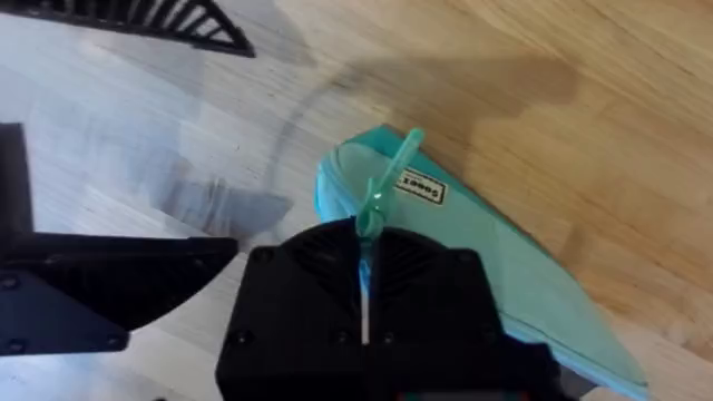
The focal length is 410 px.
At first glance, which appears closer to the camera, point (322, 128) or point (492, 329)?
point (492, 329)

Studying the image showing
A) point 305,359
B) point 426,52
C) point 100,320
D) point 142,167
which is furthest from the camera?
point 142,167

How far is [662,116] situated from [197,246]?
0.309 metres

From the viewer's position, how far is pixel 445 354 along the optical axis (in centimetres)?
9.9

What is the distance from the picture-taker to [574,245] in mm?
300

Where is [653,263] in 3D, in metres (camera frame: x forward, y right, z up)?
(0.300, 0.215, -0.051)

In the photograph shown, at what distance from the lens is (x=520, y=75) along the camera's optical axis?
11.06 inches

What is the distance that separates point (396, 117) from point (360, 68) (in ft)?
0.138

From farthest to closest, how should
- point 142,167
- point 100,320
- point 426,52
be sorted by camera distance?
point 142,167 > point 426,52 > point 100,320

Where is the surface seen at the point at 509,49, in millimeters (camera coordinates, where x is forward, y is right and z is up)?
(278, 101, 99)

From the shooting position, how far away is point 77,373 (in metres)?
0.339

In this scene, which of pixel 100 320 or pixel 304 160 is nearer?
pixel 100 320

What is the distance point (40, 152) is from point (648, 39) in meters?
0.442

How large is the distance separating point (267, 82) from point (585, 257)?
26.4cm

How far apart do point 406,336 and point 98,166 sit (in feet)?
0.969

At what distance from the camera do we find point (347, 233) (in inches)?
6.41

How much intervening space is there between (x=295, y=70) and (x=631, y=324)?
313 mm

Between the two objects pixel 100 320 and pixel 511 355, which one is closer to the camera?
pixel 511 355

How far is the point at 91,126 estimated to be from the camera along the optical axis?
30.1 cm

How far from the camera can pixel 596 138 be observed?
0.286 m

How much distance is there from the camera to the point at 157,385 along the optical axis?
1.106 ft

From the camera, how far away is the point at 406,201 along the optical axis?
8.95 inches

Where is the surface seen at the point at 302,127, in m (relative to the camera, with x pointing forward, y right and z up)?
(0.294, -0.042, 0.048)
